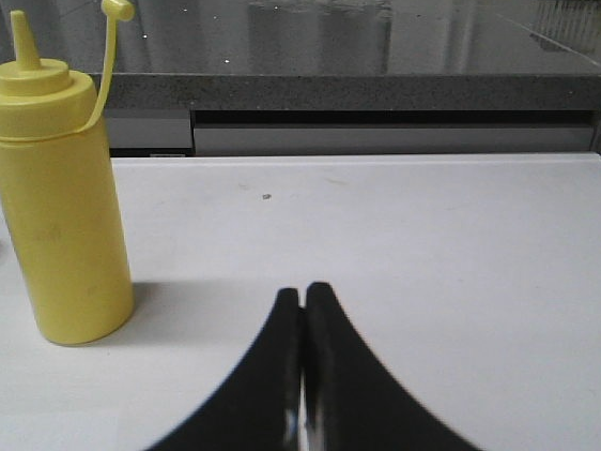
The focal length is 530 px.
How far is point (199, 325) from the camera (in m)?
0.359
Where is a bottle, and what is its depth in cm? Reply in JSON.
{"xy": [36, 108], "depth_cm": 26.9}
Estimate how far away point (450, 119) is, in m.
0.618
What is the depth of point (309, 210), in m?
0.494
